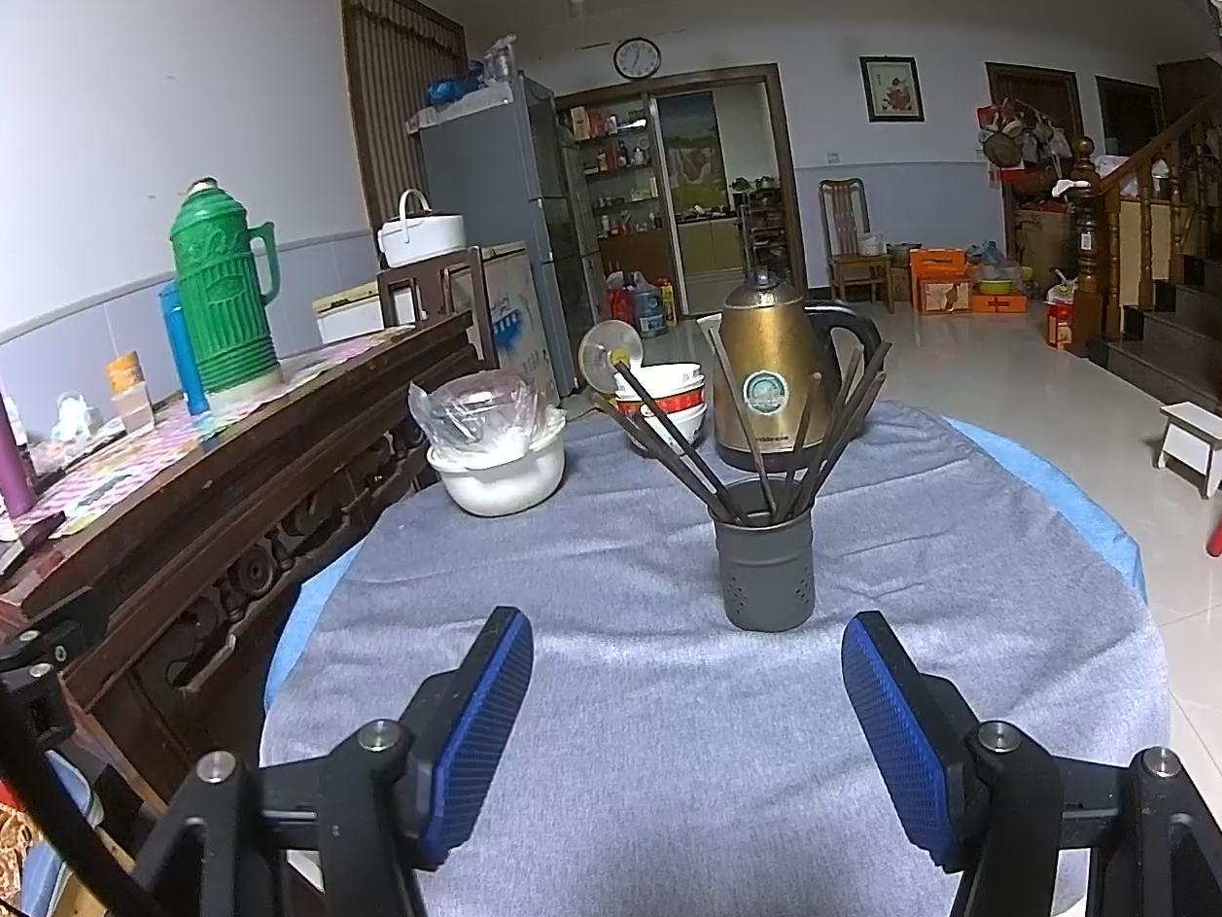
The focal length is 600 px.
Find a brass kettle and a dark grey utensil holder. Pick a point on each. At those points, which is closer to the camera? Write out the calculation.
Brass kettle: at (773, 382), depth ≈ 66.6 cm
Dark grey utensil holder: at (765, 569), depth ≈ 42.4 cm
Comparison: 42.4 < 66.6
Closer: dark grey utensil holder
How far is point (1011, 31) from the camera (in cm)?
348.3
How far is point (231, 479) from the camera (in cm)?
50.4
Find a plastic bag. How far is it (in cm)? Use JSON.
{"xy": [479, 417], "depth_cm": 65.4}
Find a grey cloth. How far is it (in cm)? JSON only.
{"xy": [671, 795], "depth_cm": 32.3}
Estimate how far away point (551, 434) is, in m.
0.702
